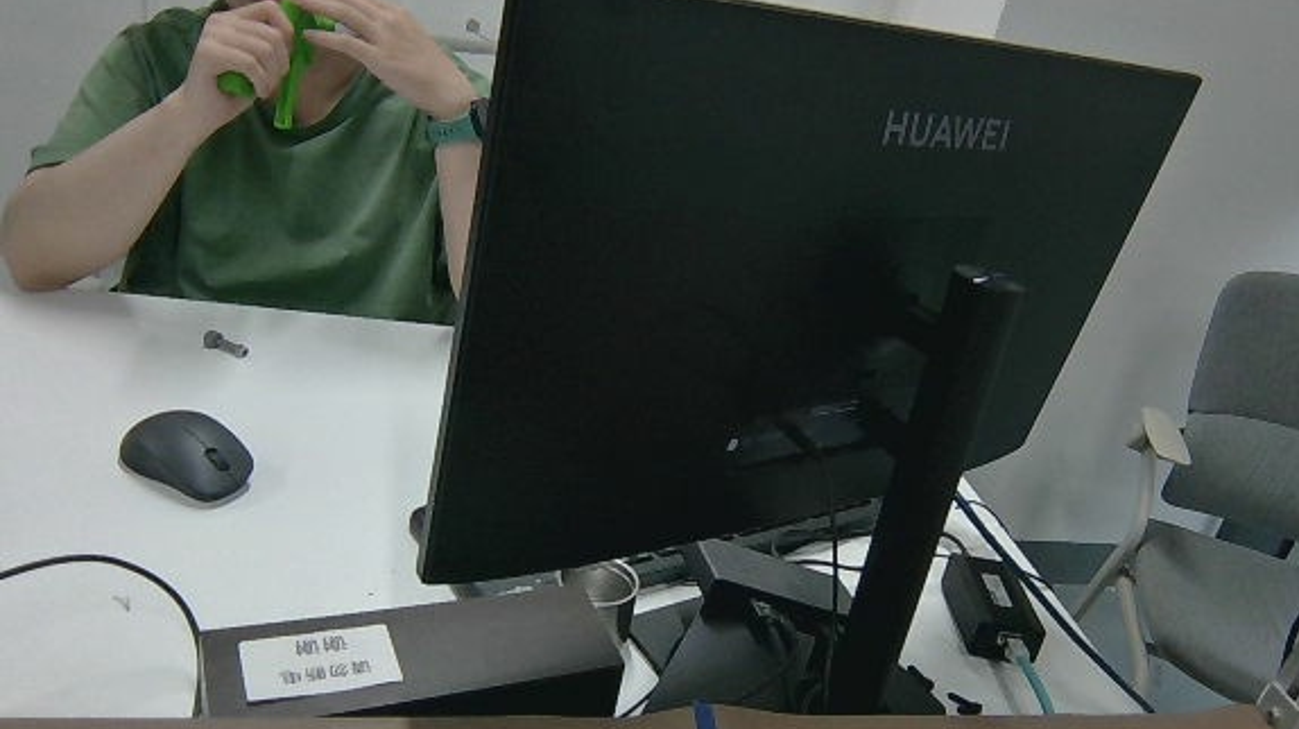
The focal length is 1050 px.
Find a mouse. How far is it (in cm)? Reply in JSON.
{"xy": [177, 447], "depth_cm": 79.5}
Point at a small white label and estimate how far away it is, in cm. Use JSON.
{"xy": [320, 662], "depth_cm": 57.9}
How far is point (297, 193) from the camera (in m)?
1.11
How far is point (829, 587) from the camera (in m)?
0.80
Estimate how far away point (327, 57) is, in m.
1.04
